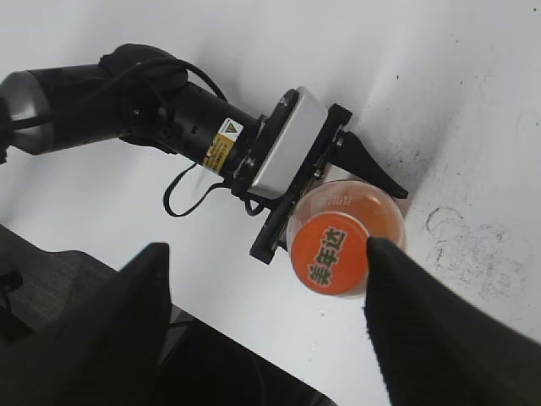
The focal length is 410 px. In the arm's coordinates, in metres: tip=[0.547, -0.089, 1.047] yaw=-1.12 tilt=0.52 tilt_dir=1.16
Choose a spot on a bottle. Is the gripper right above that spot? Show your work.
Bottle: pixel (331, 224)
Where the gripper would land: (298, 252)
Offset right in the image ≈ 0.012 m
Offset up in the image ≈ 0.011 m
Image right, in the arm's axes = (cos(yaw), sin(yaw)) = (cos(-1.12), sin(-1.12)) = (0.436, -0.900)
Image up, in the arm's axes = (-sin(yaw), cos(yaw)) = (0.900, 0.436)
Move = offset right × image right + offset up × image up = 0.012 × (0.436, -0.900) + 0.011 × (0.900, 0.436) = (0.015, -0.006) m
Target = tip + move = (0.547, -0.089) + (0.015, -0.006) = (0.562, -0.095) m
Distance to move = √(0.015² + (-0.006)²) = 0.016 m
Lined up (within 0.02 m)? 0.016 < 0.02, so yes
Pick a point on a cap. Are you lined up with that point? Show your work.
Cap: pixel (330, 261)
Where the gripper would land: (298, 252)
Offset right in the image ≈ 0.012 m
Offset up in the image ≈ -0.001 m
Image right, in the arm's axes = (cos(yaw), sin(yaw)) = (cos(-1.12), sin(-1.12)) = (0.436, -0.900)
Image up, in the arm's axes = (-sin(yaw), cos(yaw)) = (0.900, 0.436)
Move = offset right × image right + offset up × image up = 0.012 × (0.436, -0.900) + (-0.001) × (0.900, 0.436) = (0.004, -0.011) m
Target = tip + move = (0.547, -0.089) + (0.004, -0.011) = (0.551, -0.100) m
Distance to move = √(0.004² + (-0.011)²) = 0.012 m
Lined up (within 0.02 m)? 0.012 < 0.02, so yes
